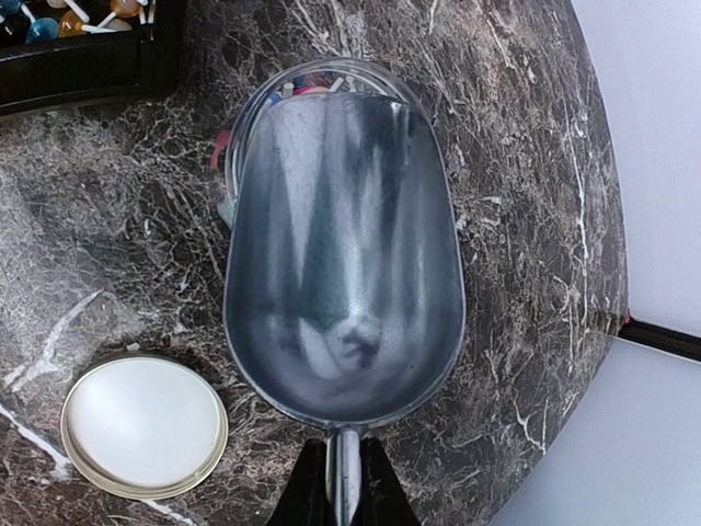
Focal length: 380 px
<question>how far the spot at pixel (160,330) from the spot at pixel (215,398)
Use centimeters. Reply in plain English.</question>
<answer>Straight-line distance, the spot at pixel (160,330) to the spot at pixel (215,398): 4.4 cm.</answer>
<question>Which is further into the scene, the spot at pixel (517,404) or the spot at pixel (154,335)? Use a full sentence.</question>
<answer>In this photo, of the spot at pixel (517,404) and the spot at pixel (154,335), the more distant one is the spot at pixel (517,404).</answer>
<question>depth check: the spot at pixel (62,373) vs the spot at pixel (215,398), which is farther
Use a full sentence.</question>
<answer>In this photo, of the spot at pixel (62,373) and the spot at pixel (215,398), the more distant one is the spot at pixel (215,398).</answer>
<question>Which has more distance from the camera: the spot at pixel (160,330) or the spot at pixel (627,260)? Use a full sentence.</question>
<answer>Of the two, the spot at pixel (627,260) and the spot at pixel (160,330), the farther is the spot at pixel (627,260).</answer>
